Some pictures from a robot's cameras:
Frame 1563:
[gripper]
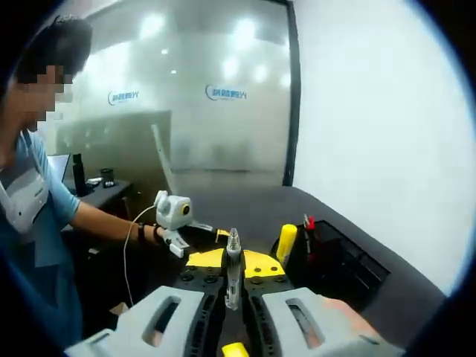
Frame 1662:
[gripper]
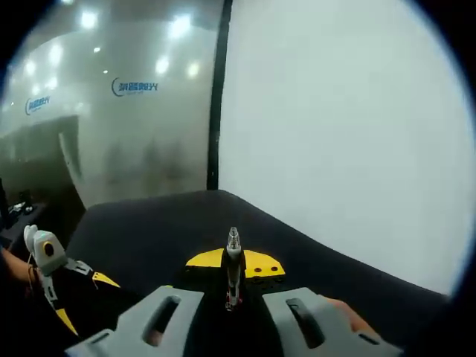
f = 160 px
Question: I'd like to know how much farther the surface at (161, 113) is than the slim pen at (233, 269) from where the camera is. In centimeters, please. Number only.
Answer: 54.1

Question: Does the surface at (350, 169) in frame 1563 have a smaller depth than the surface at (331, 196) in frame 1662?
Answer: no

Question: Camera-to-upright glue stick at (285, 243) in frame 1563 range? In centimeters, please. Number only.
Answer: 27.5

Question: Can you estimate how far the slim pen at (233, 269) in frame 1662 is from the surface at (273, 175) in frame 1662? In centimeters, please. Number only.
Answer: 45.4

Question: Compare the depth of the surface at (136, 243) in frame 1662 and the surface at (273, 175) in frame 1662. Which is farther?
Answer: surface at (273, 175) in frame 1662

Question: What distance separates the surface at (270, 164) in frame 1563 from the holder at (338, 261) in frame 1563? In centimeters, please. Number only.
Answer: 78.5

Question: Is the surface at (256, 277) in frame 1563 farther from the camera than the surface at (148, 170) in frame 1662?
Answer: no

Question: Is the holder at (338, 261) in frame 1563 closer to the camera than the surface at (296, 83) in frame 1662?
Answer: yes

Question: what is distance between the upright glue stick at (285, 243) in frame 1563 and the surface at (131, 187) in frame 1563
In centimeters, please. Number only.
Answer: 94.0

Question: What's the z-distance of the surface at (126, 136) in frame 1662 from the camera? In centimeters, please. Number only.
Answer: 58.6

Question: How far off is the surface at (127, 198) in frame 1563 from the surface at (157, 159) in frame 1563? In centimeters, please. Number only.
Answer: 34.0

